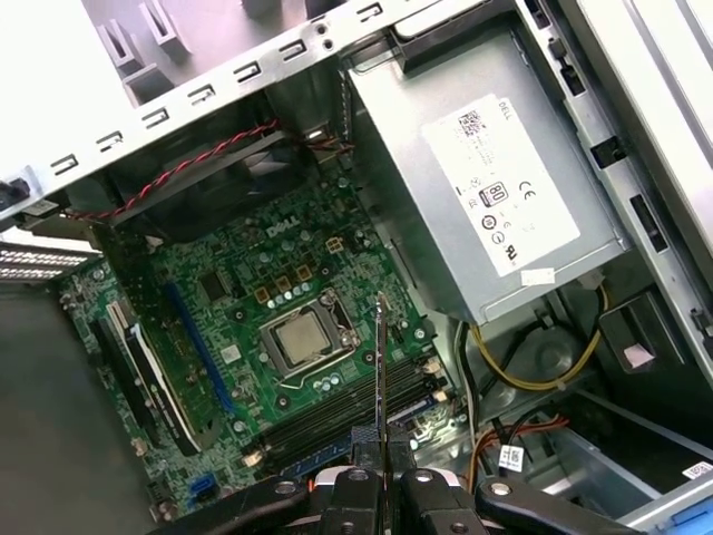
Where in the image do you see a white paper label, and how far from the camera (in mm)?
(502, 190), 203mm
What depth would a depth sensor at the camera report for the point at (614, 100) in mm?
190mm
